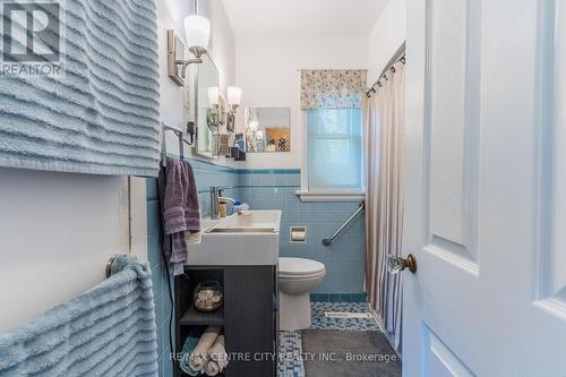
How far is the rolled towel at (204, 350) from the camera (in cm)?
125.5
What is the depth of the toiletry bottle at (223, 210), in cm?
194.0
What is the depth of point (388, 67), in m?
2.035
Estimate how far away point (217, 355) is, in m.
1.283
